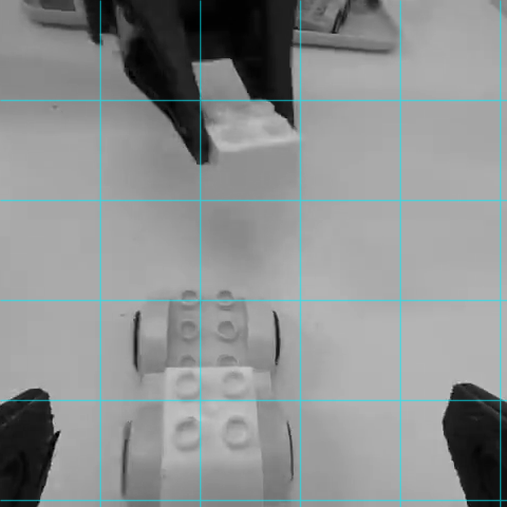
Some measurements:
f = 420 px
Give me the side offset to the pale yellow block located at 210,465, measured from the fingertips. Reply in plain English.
To be in line with the pale yellow block located at 210,465, the fingertips should slide 0.013 meters left.
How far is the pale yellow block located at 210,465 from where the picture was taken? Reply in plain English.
The image puts the pale yellow block located at 210,465 at a depth of 0.130 meters.
